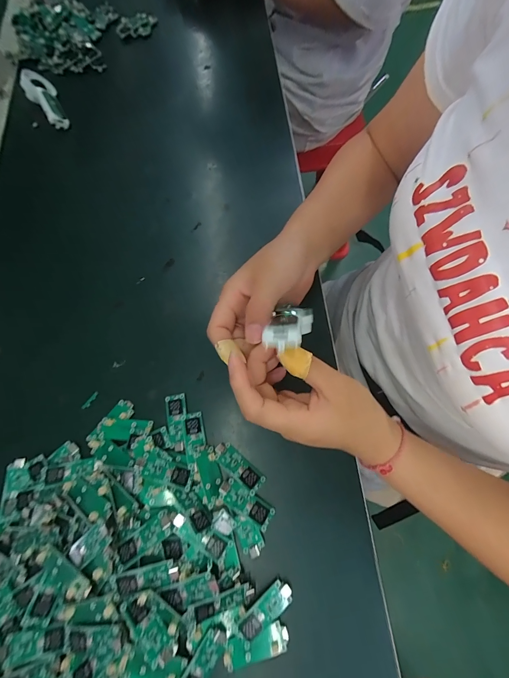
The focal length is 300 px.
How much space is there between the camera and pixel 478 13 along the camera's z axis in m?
0.18

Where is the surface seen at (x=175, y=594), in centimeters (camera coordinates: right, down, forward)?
(-6.1, 19.7, 23.3)

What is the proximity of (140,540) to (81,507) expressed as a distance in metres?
0.06

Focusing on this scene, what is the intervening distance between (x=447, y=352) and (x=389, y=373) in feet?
0.49

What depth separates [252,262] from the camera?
0.25 meters

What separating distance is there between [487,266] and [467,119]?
91 mm

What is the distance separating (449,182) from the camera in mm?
183

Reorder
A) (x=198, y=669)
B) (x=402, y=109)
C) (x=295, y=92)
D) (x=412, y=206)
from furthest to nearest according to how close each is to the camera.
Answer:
(x=295, y=92) > (x=402, y=109) > (x=198, y=669) > (x=412, y=206)

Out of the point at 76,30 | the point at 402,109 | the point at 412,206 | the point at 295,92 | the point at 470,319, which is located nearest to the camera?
the point at 470,319

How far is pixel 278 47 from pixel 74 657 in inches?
33.01

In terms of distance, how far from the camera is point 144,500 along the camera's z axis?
261mm

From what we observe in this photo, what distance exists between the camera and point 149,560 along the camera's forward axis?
0.782ft

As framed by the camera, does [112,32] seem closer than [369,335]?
No

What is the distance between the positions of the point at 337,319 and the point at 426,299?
24.2 centimetres

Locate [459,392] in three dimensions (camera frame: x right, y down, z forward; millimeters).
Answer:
(127, 33, 187)

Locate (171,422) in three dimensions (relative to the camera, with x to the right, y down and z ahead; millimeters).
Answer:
(-79, 80, 287)

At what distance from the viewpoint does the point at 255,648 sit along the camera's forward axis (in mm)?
233

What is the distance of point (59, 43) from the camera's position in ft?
1.46

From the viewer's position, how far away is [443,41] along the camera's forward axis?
0.21m

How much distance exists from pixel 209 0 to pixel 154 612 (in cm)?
81.7

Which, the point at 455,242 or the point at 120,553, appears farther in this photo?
the point at 120,553

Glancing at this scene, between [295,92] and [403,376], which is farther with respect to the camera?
[295,92]

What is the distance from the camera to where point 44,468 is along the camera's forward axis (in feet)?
0.89
